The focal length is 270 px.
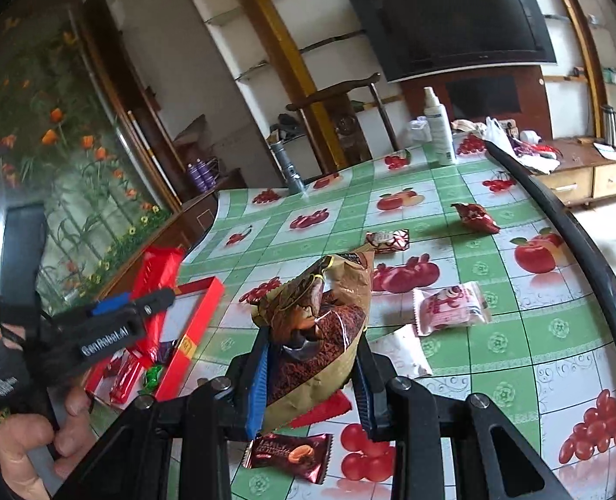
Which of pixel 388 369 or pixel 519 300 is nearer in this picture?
pixel 388 369

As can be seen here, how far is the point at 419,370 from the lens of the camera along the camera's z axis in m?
0.19

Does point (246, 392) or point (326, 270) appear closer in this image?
point (246, 392)

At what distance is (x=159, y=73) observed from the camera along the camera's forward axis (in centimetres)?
148.8

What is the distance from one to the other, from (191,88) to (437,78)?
1639 millimetres

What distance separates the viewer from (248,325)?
0.34 m

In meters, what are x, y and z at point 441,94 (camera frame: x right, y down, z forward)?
(0.785, -0.935, 1.248)

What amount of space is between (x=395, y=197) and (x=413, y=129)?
1089 millimetres

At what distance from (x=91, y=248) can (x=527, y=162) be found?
2.30 m

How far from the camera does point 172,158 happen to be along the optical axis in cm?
154.9

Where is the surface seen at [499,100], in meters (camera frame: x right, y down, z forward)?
(1.177, -0.952, 1.136)

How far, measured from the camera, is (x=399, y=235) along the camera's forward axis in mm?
340

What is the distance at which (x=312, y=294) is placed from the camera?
0.10 m

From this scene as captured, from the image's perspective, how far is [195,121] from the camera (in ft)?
5.53

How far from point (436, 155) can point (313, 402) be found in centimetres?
57.0

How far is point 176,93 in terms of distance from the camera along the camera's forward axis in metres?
1.58

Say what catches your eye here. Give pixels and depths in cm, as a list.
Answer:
- spray bottle (440, 131): 46.0 cm
- red box (197, 317): 35.8 cm
- brown cookie packet (288, 451): 16.9 cm
- crumpled brown snack bag (323, 317): 9.8 cm
- red packet (158, 274): 20.9 cm
- green fruit-print tablecloth (509, 360): 16.0 cm

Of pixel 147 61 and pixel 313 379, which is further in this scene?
pixel 147 61
